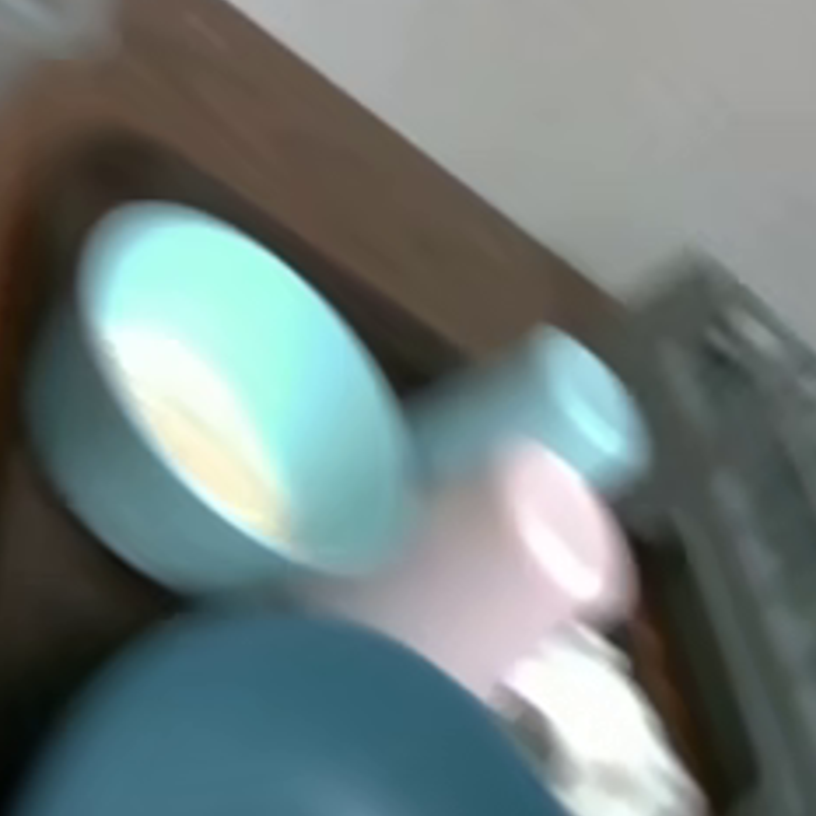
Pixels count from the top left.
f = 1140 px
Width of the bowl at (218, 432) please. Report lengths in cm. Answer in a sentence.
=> A gripper closing on the bowl at (218, 432) needs an opening of about 11.9 cm.
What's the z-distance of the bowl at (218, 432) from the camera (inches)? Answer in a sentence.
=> In camera coordinates, the bowl at (218, 432) has a depth of 14.8 in.
